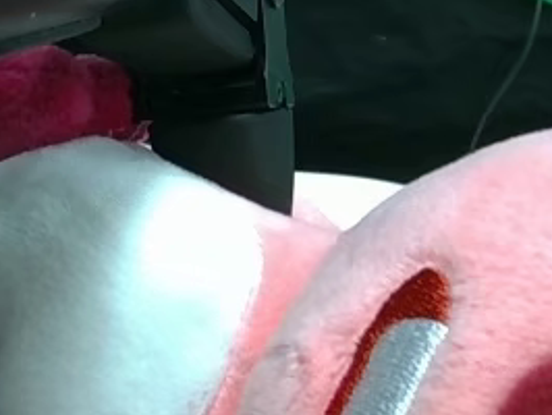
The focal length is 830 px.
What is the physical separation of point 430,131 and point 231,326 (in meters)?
0.706

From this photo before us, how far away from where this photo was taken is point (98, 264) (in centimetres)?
10.8

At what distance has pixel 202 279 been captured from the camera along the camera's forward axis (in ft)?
0.351

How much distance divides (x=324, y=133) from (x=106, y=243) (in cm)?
67.6

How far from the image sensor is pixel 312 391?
0.091m

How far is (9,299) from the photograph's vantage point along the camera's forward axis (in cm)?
11.1

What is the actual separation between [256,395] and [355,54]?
2.219ft

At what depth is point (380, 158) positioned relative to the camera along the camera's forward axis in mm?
799

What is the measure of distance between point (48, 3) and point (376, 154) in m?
0.729

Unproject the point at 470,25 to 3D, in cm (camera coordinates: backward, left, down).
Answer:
(-75.0, -16.7, -15.9)

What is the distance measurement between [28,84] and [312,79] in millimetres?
641

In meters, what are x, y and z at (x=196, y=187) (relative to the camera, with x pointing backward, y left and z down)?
(-0.119, 0.012, -0.003)

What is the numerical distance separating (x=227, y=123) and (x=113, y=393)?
0.058m

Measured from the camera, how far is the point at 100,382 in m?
0.104

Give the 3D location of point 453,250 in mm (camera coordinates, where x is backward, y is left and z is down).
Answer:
(-89, -18, 4)

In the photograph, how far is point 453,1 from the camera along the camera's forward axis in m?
0.740

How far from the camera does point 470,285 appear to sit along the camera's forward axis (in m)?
0.086

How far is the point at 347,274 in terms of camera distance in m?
0.097
